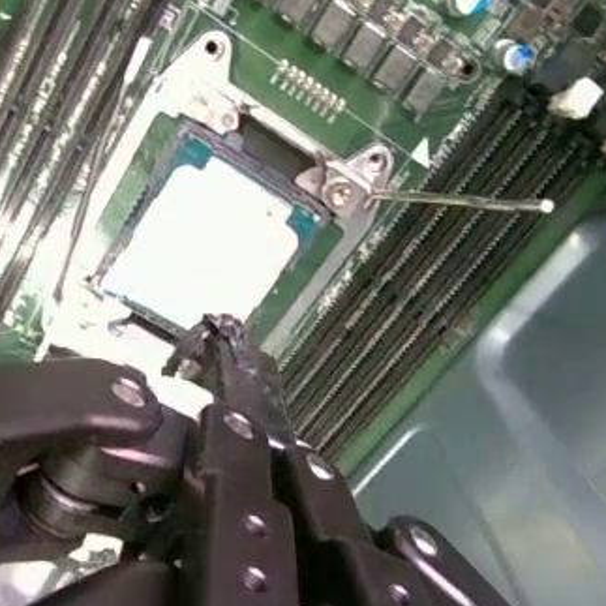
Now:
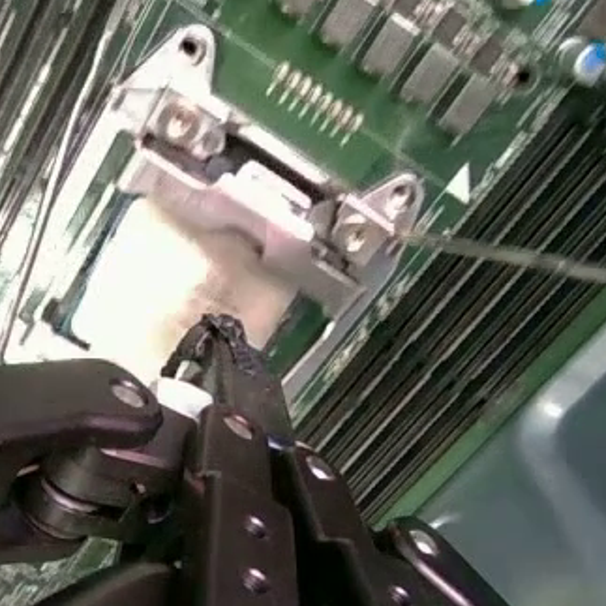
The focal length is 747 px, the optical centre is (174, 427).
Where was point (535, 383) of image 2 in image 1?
[488, 314]
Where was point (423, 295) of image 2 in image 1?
[394, 241]
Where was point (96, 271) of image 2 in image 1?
[140, 223]
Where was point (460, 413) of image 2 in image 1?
[427, 338]
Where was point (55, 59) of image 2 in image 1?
[109, 56]
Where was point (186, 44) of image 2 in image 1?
[210, 44]
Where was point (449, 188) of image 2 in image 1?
[413, 156]
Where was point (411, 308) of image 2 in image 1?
[385, 252]
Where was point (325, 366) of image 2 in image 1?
[318, 301]
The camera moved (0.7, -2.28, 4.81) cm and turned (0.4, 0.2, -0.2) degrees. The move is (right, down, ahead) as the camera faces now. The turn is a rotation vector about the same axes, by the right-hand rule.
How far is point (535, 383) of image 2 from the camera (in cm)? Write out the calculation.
In image 1: (488, 314)
Lens distortion: small
Without the rotation = (488, 314) rotated by (-0.4, -0.2, 0.2) degrees = (485, 321)
Parallax in y = 321 - 383 = -62 px
Pixels from centre = 321 - 427 = -106 px
Depth = (focal length * move down - pixels from centre * move ahead) / parallax = (747 * (-2.28) - (-106) * 4.81) / (-62) = (-1703.16 - (-509.86)) / (-62) = -1193.3 / (-62) = 19.2 cm
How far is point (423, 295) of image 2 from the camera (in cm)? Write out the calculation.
In image 1: (394, 241)
Lens distortion: small
Without the rotation = (394, 241) rotated by (-0.4, -0.2, 0.2) degrees = (391, 247)
Parallax in y = 247 - 295 = -48 px
Pixels from centre = 247 - 427 = -180 px
Depth = (focal length * move down - pixels from centre * move ahead) / parallax = (747 * (-2.28) - (-180) * 4.81) / (-48) = (-1703.16 - (-865.8)) / (-48) = -837.36 / (-48) = 17.4 cm
